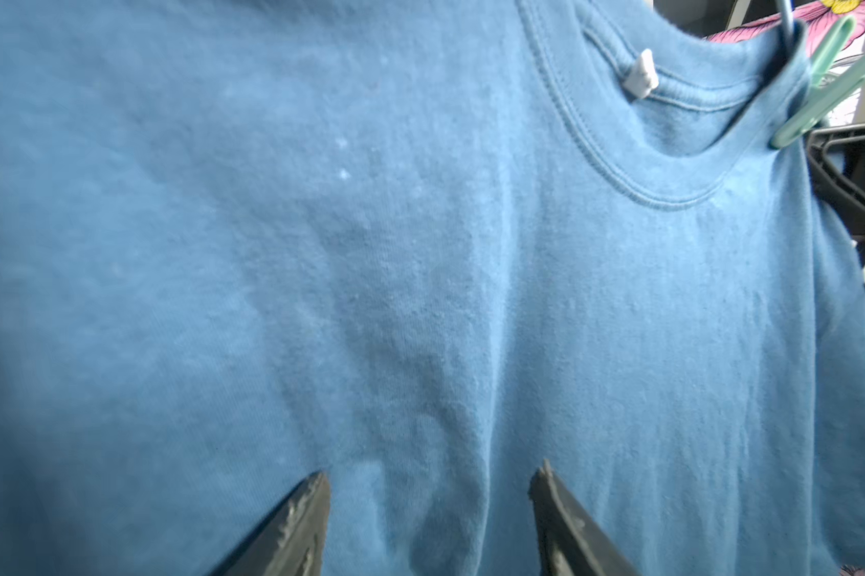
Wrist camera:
Camera view: the mint green clothespin at <794, 126> left or right of the gripper?
right
Distance the end effector must still advance to come level with the mint green clothespin at <794, 126>? (in cm) Just the number.
14.4
Work out whether, in its camera frame, the gripper shifts up or down to point straight at the mint green clothespin at <794, 126>.
up
